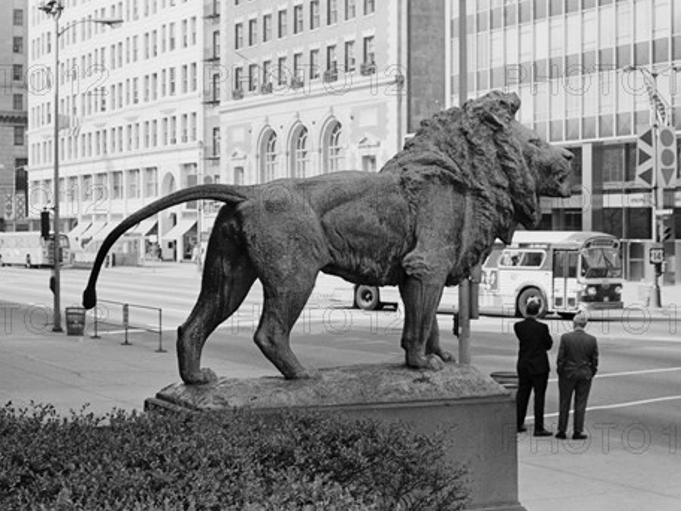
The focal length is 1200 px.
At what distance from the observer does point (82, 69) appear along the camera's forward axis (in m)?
79.7

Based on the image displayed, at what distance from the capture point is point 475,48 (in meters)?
65.1

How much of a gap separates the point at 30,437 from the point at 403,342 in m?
2.93

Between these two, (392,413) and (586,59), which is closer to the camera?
(392,413)

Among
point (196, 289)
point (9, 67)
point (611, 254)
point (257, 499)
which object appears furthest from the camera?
point (9, 67)

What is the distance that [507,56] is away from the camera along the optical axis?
63.1m

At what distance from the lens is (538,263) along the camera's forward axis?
1589 inches

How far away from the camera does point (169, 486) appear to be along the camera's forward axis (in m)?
6.52

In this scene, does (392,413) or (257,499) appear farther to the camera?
(392,413)

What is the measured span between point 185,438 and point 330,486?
3.68 ft

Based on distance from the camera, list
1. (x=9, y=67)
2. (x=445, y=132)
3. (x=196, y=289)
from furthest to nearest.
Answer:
(x=9, y=67), (x=196, y=289), (x=445, y=132)

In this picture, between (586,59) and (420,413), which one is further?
(586,59)

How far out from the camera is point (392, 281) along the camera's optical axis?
359 inches

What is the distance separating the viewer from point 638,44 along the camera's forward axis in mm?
56147

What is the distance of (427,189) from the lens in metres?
9.14

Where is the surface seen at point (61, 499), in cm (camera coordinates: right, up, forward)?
(-139, -121, 599)

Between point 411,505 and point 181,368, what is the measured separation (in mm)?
2497

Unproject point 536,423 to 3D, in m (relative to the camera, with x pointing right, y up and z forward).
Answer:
(2.64, -2.26, 16.12)

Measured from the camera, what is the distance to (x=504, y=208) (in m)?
9.32

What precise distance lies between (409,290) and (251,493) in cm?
293

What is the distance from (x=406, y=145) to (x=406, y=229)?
775 millimetres

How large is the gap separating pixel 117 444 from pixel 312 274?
2176 millimetres

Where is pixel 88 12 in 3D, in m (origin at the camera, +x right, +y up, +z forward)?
(-15.80, 15.24, 75.24)
